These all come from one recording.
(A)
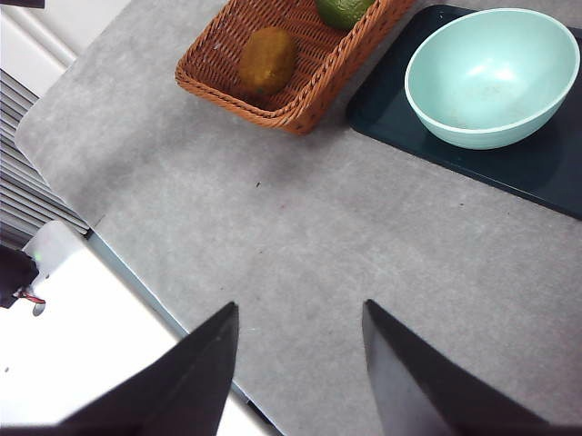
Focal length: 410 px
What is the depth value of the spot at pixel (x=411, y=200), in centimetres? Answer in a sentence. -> Looking through the camera, the spot at pixel (x=411, y=200) is about 35.2 cm away.
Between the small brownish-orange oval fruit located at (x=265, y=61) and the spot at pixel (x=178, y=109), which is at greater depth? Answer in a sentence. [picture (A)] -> Measured from the camera, the farther of the small brownish-orange oval fruit located at (x=265, y=61) and the spot at pixel (x=178, y=109) is the spot at pixel (x=178, y=109).
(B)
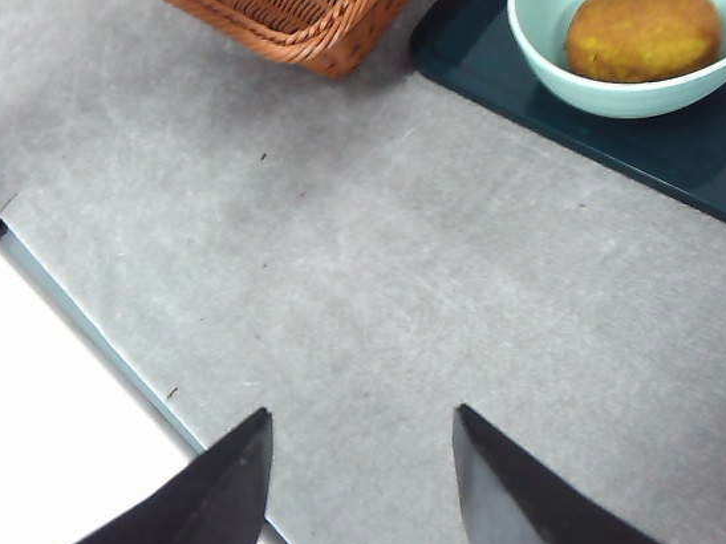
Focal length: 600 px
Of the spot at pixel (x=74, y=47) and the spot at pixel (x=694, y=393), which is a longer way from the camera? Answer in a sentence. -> Given the spot at pixel (x=74, y=47) and the spot at pixel (x=694, y=393), the farther one from the lens is the spot at pixel (x=74, y=47).
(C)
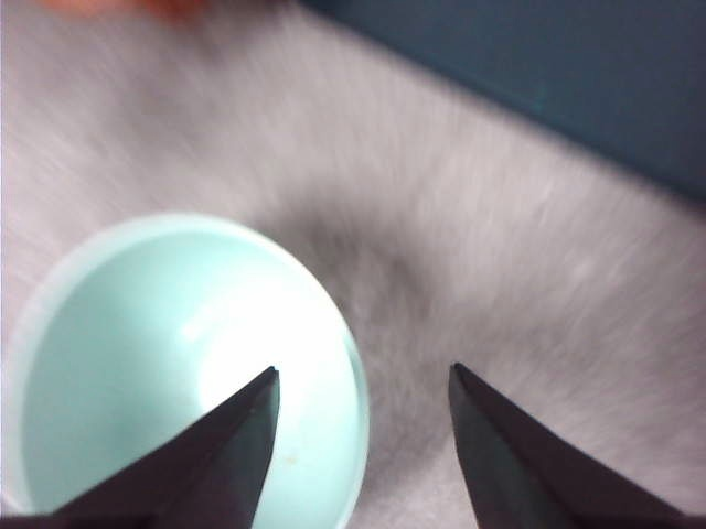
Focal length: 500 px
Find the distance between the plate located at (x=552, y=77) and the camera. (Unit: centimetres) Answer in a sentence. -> The plate located at (x=552, y=77) lies at roughly 18.8 cm from the camera.
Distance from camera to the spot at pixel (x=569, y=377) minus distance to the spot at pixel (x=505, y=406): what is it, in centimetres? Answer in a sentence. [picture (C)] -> Measured from the camera, the spot at pixel (x=569, y=377) sits behind the spot at pixel (x=505, y=406) by 8.1 cm.
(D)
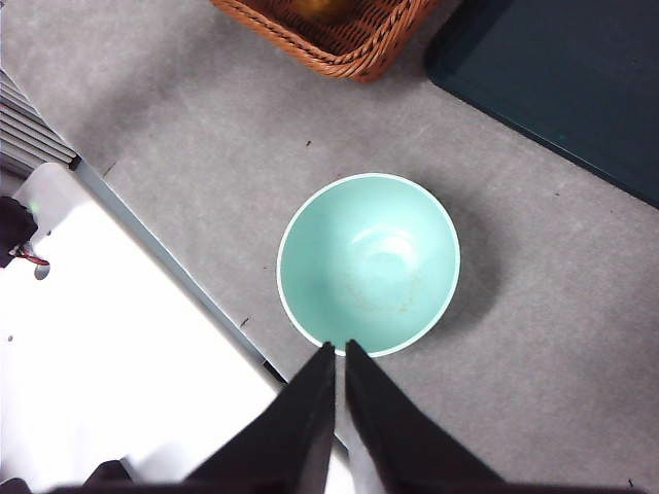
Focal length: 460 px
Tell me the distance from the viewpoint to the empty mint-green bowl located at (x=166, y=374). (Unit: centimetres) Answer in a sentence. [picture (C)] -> The scene depth at the empty mint-green bowl located at (x=166, y=374) is 20.8 cm.
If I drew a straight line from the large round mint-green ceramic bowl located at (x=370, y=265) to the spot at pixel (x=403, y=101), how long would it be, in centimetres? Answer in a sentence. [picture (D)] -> Taking depth into account, the large round mint-green ceramic bowl located at (x=370, y=265) and the spot at pixel (x=403, y=101) are 13.9 cm apart.
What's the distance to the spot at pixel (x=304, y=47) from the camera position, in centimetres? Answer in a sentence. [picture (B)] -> The range from the camera to the spot at pixel (x=304, y=47) is 32.5 cm.
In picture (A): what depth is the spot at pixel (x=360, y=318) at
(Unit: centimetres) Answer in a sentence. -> The z-distance from the camera to the spot at pixel (x=360, y=318) is 32.4 cm.
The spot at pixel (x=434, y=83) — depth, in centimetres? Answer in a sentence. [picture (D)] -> Seen from the camera, the spot at pixel (x=434, y=83) lies at a depth of 37.3 cm.
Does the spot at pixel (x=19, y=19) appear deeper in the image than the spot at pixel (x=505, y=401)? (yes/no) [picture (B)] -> Yes
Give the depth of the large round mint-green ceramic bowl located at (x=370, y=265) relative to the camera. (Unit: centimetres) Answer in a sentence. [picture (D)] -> The camera sees the large round mint-green ceramic bowl located at (x=370, y=265) at a depth of 34.8 cm.
